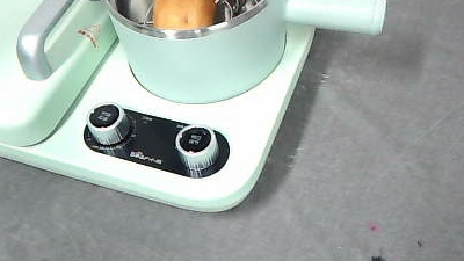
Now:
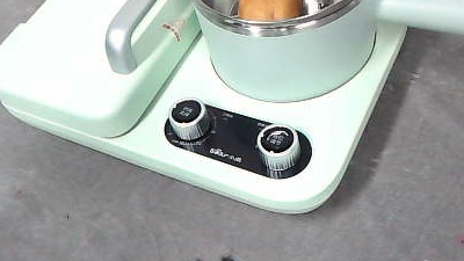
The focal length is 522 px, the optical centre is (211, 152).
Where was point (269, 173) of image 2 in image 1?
[189, 173]
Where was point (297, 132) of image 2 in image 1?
[214, 132]
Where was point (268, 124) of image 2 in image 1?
[186, 125]
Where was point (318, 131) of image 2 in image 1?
[235, 130]
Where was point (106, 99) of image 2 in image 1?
[20, 106]
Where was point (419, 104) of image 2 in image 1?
[330, 102]
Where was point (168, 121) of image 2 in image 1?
[87, 126]
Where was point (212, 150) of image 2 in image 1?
[133, 153]
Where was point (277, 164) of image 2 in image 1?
[197, 163]
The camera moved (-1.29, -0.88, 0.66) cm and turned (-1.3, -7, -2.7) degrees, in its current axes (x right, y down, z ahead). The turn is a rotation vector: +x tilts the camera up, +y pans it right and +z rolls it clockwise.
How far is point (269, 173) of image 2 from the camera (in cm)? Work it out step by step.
Same point in image 1: (189, 173)
Lens distortion: small
Without the rotation = (189, 173) rotated by (1.3, 7, 2.7) degrees = (252, 162)
Shift in x = 252 − 269 = -17 px
Pixels from centre = 252 − 211 = 41 px
Depth = (focal length × move right − pixels from centre × move ahead) ÷ shift = (522 × (-1.29) − 41 × 0.66) ÷ (-17) = (-673.38 − 27.06) ÷ (-17) = -700.44 ÷ (-17) = 41.2 cm
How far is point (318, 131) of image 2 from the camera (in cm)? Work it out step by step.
Same point in image 1: (235, 130)
Lens distortion: small
Without the rotation = (235, 130) rotated by (1.3, 7, 2.7) degrees = (301, 120)
Shift in x = 301 − 318 = -17 px
Pixels from centre = 301 − 211 = 90 px
Depth = (focal length × move right − pixels from centre × move ahead) ÷ shift = (522 × (-1.29) − 90 × 0.66) ÷ (-17) = (-673.38 − 59.4) ÷ (-17) = -732.78 ÷ (-17) = 43.1 cm
